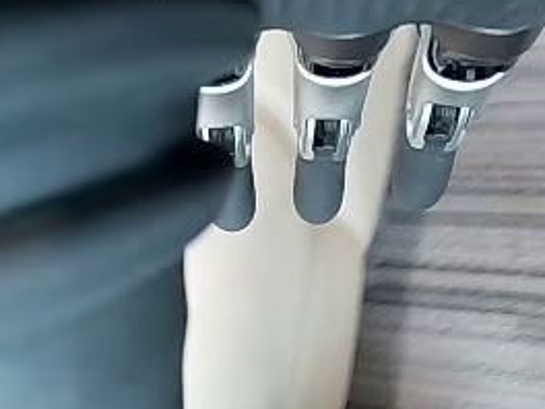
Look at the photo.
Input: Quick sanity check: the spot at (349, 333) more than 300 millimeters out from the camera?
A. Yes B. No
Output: A.
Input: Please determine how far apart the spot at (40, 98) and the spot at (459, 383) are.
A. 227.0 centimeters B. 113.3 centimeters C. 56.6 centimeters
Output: C.
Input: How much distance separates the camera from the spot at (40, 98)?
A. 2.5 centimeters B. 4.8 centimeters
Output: B.
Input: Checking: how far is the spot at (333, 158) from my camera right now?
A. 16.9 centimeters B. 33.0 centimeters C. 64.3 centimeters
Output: A.
